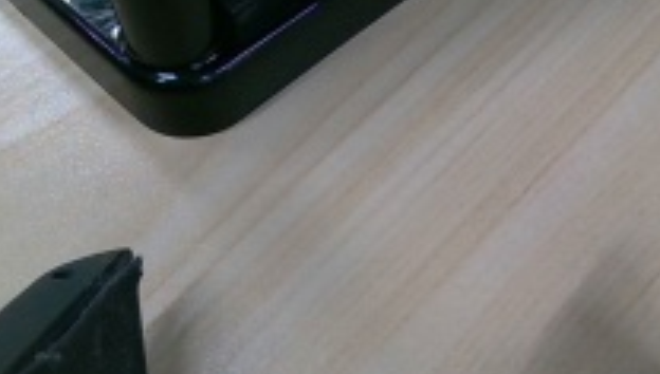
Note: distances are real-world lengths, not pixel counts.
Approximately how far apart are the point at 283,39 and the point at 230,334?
0.174ft

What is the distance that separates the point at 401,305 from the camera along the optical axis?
10.8 cm

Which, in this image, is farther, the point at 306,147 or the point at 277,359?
the point at 306,147

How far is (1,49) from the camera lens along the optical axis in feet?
0.454

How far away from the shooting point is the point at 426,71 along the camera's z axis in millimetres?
134

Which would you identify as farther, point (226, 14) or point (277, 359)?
point (226, 14)

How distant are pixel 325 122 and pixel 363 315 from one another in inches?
1.52

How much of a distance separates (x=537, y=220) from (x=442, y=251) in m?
0.018

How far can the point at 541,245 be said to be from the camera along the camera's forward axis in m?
0.114

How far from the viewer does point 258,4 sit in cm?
12.7

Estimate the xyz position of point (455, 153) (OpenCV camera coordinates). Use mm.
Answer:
(22, -6, 124)

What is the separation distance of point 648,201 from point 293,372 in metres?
0.068

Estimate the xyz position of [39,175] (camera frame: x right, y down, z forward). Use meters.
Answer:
(-0.051, -0.002, 0.122)

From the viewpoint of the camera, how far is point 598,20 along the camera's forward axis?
142 millimetres

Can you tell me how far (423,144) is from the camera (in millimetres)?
125

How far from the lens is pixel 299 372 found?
0.102m

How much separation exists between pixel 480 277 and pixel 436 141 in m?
0.028

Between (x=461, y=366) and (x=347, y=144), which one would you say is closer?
(x=461, y=366)

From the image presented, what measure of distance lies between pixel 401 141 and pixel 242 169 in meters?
0.029

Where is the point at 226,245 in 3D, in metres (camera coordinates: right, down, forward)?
(-0.017, 0.010, 0.114)

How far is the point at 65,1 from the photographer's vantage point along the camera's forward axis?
130 mm
